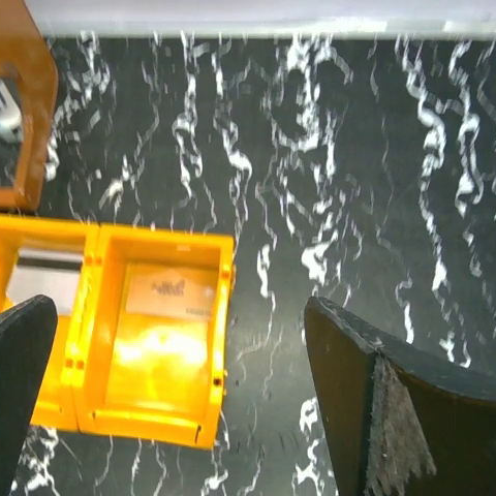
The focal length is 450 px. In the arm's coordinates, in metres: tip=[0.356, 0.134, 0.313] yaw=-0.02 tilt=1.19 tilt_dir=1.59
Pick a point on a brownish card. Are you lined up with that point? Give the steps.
Brownish card: at (169, 289)
Where the gripper would land if lowered vertically: (210, 361)
Offset right in the picture: about -0.043 m
Offset up in the picture: about 0.076 m
Picture right, in the arm's axes = (cos(yaw), sin(yaw)) = (cos(-0.02), sin(-0.02)) = (1.000, -0.020)
Picture up, in the arm's axes = (-sin(yaw), cos(yaw)) = (0.020, 1.000)
Move = offset right * picture right + offset up * picture up = -0.043 * (1.000, -0.020) + 0.076 * (0.020, 1.000) = (-0.041, 0.077) m
Goal = tip + move = (0.356, 0.134) + (-0.041, 0.077) = (0.315, 0.211) m
Distance to move = sqrt((-0.041)^2 + 0.077^2) = 0.087 m
Lined up (within 0.02 m)? 0.087 >= 0.02, so no
